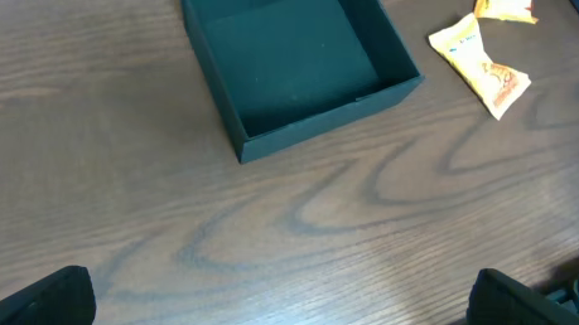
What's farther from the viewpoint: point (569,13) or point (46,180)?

point (569,13)

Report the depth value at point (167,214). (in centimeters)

about 42.5 cm

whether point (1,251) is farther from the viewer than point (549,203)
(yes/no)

no

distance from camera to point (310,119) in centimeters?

about 38.4 cm

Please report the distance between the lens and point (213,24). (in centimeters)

about 48.4 cm

